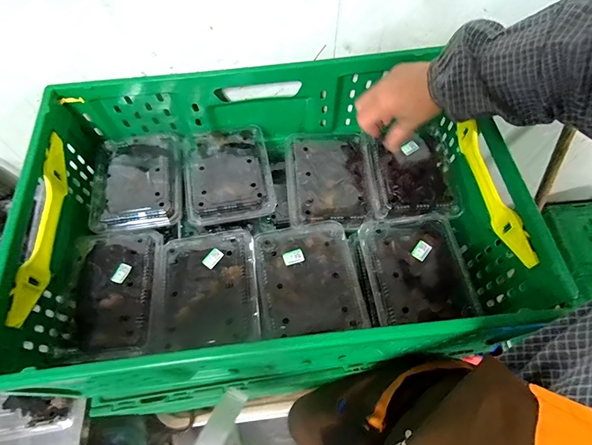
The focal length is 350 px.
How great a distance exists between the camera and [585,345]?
9.37 inches

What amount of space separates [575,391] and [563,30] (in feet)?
1.010

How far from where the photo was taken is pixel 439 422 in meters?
0.289

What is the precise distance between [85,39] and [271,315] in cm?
44.4

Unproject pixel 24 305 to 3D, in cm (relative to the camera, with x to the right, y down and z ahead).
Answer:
(-31.0, 9.4, 39.9)

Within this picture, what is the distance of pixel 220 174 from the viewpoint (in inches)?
21.83

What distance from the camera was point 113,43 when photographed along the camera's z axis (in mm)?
481

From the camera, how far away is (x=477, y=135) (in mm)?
487

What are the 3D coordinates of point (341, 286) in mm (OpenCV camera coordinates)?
(63, 89, 497)

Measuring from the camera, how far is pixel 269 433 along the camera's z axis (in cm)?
127.3

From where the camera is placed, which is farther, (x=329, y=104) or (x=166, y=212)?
(x=329, y=104)

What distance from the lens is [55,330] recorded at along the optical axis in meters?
0.454

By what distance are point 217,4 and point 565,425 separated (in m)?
0.529

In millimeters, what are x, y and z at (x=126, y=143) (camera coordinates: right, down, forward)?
(-289, -135, 597)

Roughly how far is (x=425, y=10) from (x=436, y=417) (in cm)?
47.8

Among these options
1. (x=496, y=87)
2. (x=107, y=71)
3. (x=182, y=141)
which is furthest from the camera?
(x=182, y=141)

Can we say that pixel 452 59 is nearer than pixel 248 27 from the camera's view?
Yes

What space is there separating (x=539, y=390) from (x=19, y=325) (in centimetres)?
48.7

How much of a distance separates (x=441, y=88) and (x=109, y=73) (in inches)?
18.27

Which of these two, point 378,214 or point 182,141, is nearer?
point 378,214

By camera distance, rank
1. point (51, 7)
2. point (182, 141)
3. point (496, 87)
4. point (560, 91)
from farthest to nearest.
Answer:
point (182, 141)
point (51, 7)
point (496, 87)
point (560, 91)

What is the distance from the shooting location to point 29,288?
41.1 centimetres

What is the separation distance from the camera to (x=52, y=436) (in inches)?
21.75
